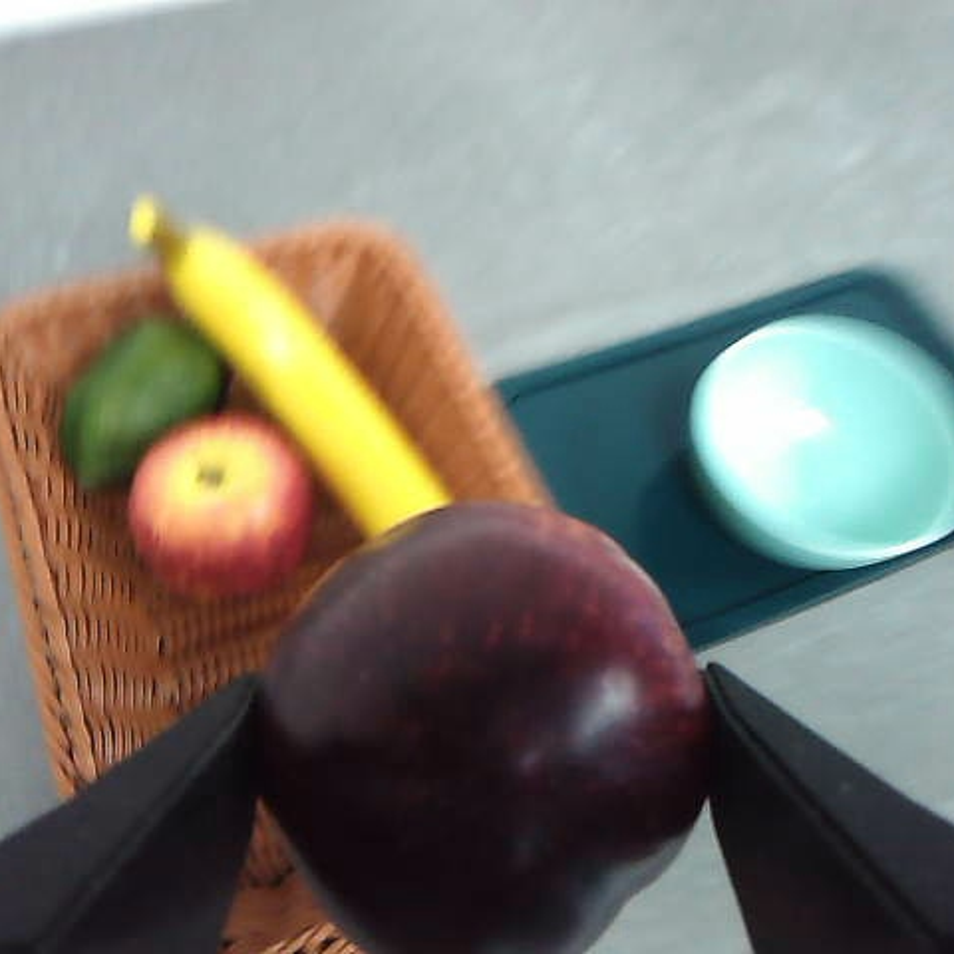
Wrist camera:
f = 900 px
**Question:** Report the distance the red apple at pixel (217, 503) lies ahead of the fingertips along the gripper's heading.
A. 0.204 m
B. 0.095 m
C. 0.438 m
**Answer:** A. 0.204 m

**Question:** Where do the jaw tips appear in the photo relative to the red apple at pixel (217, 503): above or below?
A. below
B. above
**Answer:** A. below

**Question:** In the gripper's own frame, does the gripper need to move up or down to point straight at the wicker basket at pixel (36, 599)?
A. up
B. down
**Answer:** B. down

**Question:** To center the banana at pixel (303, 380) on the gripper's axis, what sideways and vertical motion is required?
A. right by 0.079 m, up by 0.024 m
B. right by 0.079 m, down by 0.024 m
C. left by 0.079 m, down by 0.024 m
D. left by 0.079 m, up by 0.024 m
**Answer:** C. left by 0.079 m, down by 0.024 m

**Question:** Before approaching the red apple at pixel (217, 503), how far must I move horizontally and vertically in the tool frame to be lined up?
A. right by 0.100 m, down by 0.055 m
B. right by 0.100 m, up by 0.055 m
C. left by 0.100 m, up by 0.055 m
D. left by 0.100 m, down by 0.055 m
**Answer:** D. left by 0.100 m, down by 0.055 m

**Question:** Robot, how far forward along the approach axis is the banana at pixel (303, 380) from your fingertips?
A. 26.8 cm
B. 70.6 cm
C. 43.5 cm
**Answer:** A. 26.8 cm

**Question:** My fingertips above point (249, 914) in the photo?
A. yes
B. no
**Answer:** A. yes

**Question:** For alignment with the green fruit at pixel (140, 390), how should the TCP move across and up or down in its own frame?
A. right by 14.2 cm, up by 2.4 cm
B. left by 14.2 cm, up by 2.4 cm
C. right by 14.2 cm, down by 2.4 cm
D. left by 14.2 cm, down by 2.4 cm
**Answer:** D. left by 14.2 cm, down by 2.4 cm

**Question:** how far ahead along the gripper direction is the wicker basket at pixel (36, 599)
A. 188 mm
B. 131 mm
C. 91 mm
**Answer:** A. 188 mm

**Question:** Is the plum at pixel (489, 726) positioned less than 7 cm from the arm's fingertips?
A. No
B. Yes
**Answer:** B. Yes

